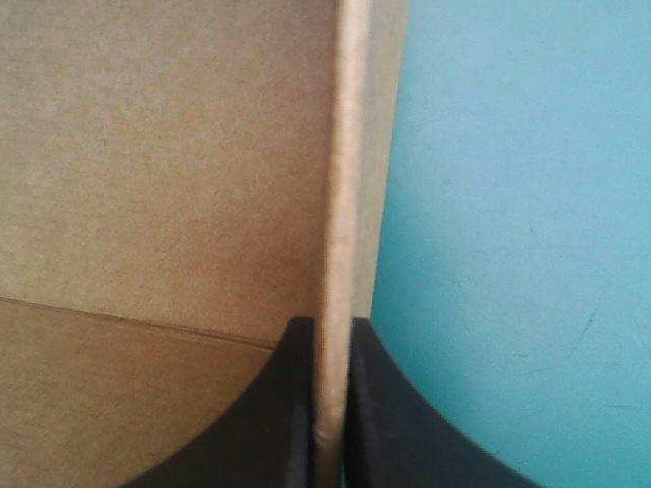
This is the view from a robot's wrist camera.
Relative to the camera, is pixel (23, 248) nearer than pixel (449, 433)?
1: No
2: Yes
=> 1
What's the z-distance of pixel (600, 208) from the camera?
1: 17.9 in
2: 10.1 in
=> 2
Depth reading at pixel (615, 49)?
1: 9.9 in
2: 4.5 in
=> 1
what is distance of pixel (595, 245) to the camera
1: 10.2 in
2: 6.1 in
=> 1
